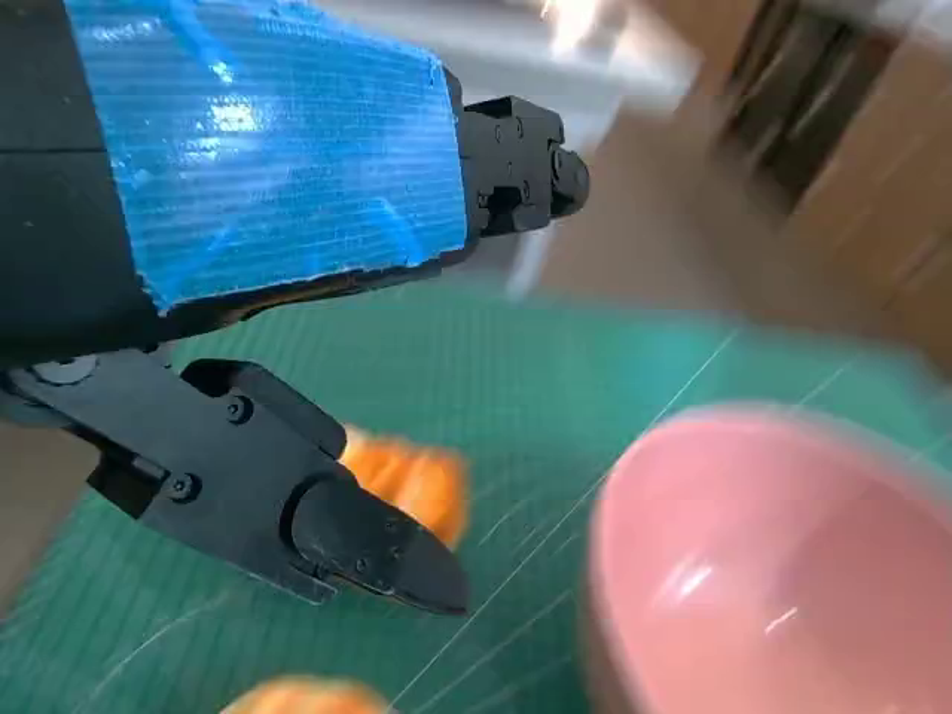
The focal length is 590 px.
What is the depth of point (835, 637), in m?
0.27
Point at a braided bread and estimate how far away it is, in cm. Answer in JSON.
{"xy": [409, 484], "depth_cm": 27.6}
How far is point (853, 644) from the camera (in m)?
0.26
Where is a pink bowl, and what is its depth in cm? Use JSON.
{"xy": [774, 565], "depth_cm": 28.7}
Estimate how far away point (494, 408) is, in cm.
36.2
